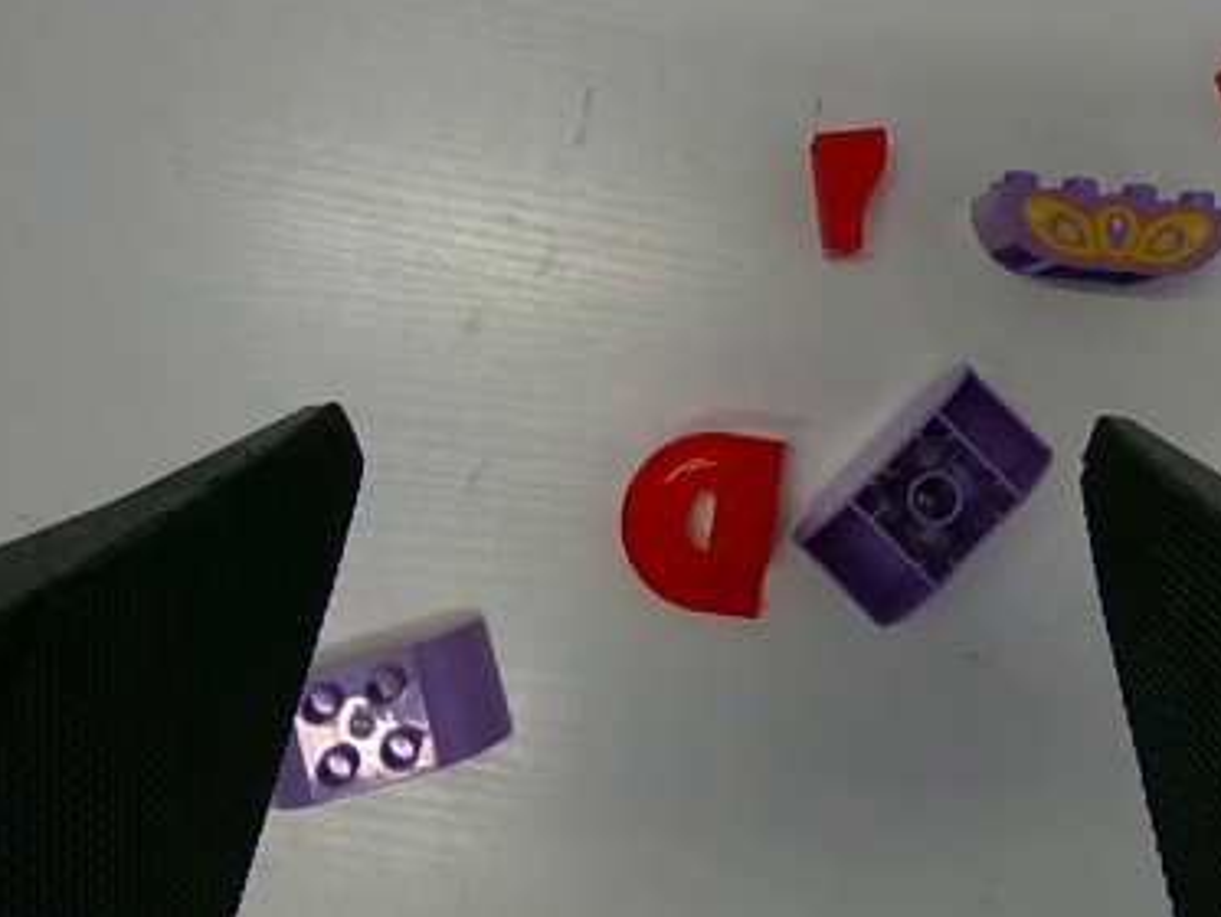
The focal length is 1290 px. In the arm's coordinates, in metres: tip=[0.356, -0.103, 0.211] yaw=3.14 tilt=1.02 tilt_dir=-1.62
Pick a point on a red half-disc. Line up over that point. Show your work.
Red half-disc: pixel (702, 522)
Spot straight below the gripper: (696, 445)
Offset right in the picture ≈ 0.002 m
Offset up in the picture ≈ -0.020 m
Picture right, in the arm's axes = (cos(yaw), sin(yaw)) = (cos(3.14), sin(3.14)) = (-1.000, 0.002)
Picture up, in the arm's axes = (-sin(yaw), cos(yaw)) = (-0.002, -1.000)
Move = offset right × picture right + offset up × picture up = 0.002 × (-1.000, 0.002) + (-0.020) × (-0.002, -1.000) = (-0.002, 0.020) m
Target = tip + move = (0.356, -0.103) + (-0.002, 0.020) = (0.354, -0.083) m
Distance to move = √((-0.002)² + 0.020²) = 0.02010 m
Lined up before moving (within 0.02 m)? 0.02010 ≥ 0.02, so no
